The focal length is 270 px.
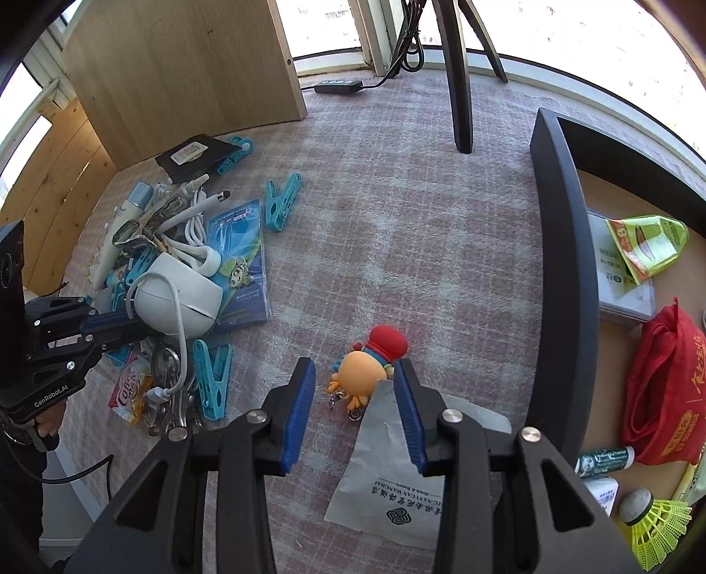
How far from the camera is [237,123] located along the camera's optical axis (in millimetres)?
277

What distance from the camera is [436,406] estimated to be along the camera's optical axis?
0.08 m

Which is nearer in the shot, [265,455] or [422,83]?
[265,455]

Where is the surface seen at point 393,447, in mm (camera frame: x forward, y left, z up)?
(123, -20, -79)

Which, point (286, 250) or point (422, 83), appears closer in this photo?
point (286, 250)

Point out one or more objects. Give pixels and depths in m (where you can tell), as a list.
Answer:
- orange-and-red toy keychain [366,367]: 0.135 m
- green packet [644,243]
- yellow shuttlecock [653,526]
- red bag [662,398]
- white sachet [388,477]: 0.116 m
- wooden box [185,71]

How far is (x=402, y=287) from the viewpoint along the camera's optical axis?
0.16 meters

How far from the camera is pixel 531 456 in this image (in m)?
0.05

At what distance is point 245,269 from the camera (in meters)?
0.19

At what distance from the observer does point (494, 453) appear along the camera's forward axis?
0.06 metres

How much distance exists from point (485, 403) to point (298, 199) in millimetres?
199

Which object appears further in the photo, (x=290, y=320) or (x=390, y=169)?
(x=390, y=169)

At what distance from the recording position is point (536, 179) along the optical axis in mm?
169

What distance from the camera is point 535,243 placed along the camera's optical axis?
15.3cm

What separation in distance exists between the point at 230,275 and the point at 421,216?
0.14 m

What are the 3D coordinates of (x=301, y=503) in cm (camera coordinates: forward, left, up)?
(12.8, 3.2, -12.8)

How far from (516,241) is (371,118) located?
18.4 cm

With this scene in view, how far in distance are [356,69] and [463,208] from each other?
28.7 cm
